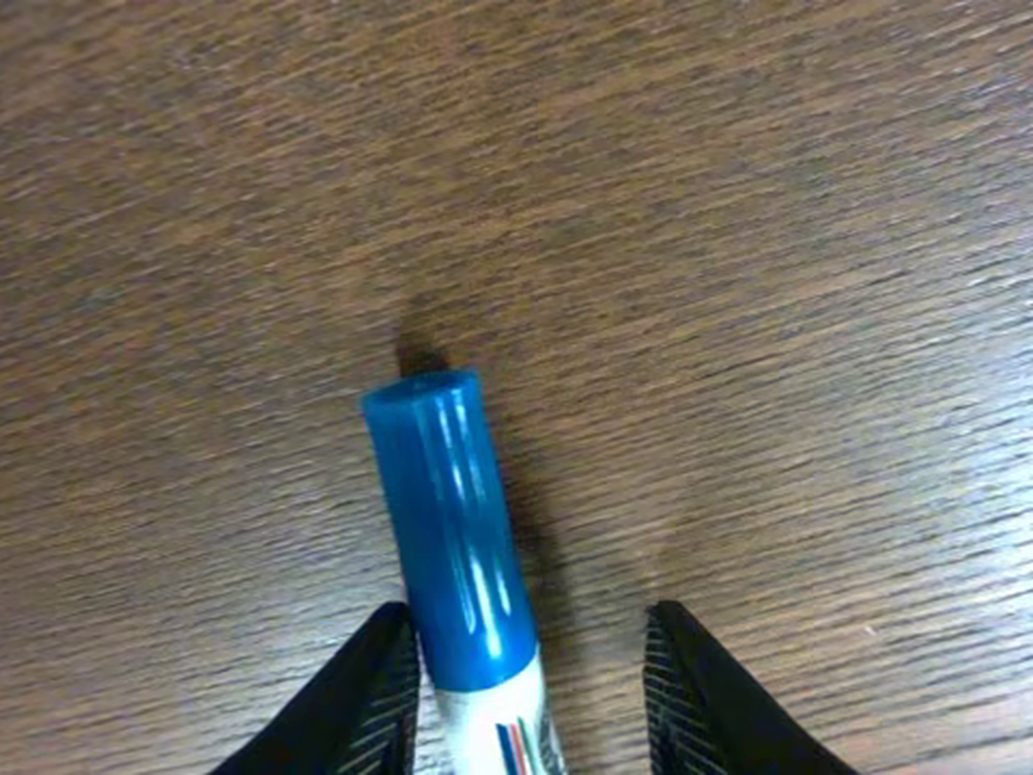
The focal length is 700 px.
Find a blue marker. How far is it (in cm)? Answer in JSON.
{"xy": [425, 416], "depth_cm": 7.9}
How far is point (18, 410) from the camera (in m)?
0.099
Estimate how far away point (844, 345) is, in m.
0.090
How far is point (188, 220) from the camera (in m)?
0.091
